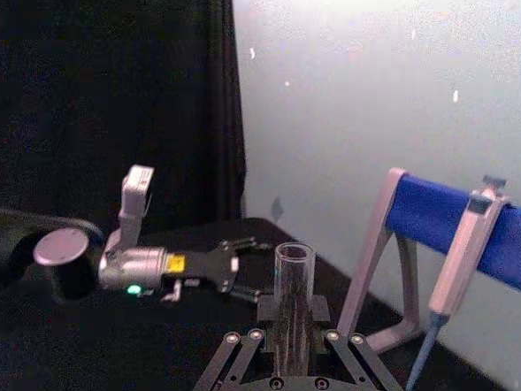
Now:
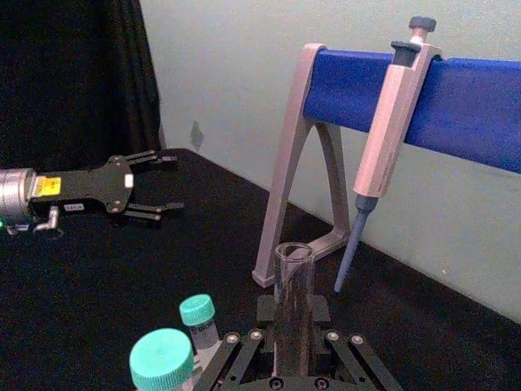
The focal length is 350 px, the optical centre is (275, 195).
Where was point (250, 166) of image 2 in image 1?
[325, 245]
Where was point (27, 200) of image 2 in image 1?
[161, 274]
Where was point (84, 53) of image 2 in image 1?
[191, 133]
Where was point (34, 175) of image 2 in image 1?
[166, 253]
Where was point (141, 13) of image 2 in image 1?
[240, 102]
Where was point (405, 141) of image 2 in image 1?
[477, 268]
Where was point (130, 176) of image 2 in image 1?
[235, 260]
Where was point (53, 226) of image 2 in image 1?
[177, 298]
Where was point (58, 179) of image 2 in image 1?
[183, 258]
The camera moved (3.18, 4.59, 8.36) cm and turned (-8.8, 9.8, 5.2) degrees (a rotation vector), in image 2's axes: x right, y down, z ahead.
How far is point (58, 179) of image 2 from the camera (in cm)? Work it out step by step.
Same point in image 1: (183, 258)
Lens distortion: small
With the camera's turn undone = (183, 258) rotated by (8.8, -9.8, -5.2) degrees = (122, 217)
Shift in x = 122 - 58 = 64 px
Pixels from centre = 122 - 275 = -153 px
Depth = (focal length * move right - pixels from centre * move ahead) / shift = (350 * 3.18 - (-153) * 8.36) / 64 = (1113 - (-1279.08)) / 64 = 2392.08 / 64 = 37.4 cm
